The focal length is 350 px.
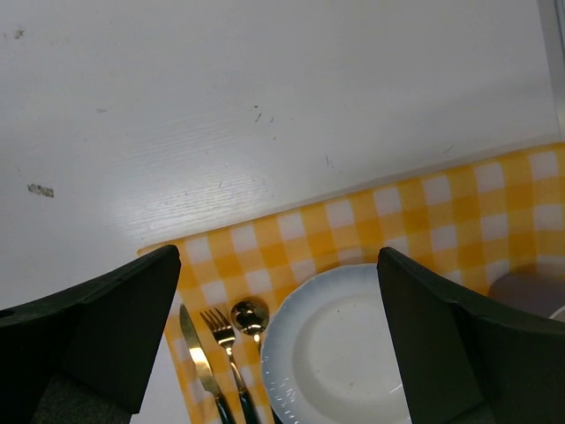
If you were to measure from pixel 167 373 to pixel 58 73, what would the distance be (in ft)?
1.155

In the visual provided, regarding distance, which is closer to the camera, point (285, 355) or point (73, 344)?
point (73, 344)

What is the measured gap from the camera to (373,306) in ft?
1.188

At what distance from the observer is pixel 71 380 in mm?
80

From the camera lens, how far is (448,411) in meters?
0.082

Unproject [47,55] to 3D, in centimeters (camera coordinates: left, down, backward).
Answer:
(26.0, -16.5, -36.7)

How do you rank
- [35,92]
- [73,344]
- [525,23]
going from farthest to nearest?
[35,92] > [525,23] > [73,344]

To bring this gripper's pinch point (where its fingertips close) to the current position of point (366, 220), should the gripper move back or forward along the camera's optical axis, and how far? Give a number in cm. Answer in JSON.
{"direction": "forward", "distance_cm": 19.8}

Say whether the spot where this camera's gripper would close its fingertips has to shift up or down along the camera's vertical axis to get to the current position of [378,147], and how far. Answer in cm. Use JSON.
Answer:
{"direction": "up", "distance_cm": 8.3}

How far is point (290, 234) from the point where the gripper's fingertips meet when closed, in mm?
205

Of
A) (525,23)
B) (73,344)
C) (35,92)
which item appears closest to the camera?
(73,344)

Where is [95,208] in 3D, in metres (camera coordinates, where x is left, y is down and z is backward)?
(0.216, -0.001, -0.382)

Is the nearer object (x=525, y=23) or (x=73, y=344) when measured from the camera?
(x=73, y=344)

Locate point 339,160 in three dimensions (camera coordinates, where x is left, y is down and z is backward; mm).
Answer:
(-51, -51, -359)

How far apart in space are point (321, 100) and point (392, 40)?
9.1 centimetres

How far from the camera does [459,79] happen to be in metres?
0.343

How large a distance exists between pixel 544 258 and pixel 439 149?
15.1 centimetres

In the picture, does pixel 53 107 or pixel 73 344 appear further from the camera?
pixel 53 107

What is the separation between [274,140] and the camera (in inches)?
14.21

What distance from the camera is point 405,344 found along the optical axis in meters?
0.113

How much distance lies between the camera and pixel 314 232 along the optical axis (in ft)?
1.156

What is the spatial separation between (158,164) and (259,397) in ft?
0.923

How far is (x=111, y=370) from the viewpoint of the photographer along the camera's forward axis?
0.318 feet

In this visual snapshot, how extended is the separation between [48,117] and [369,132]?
34.6cm

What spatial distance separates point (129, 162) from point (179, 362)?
229 millimetres

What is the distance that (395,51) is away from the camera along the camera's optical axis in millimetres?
344

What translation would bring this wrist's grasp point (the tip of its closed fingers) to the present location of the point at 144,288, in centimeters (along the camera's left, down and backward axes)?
(4.4, 0.8, 3.2)
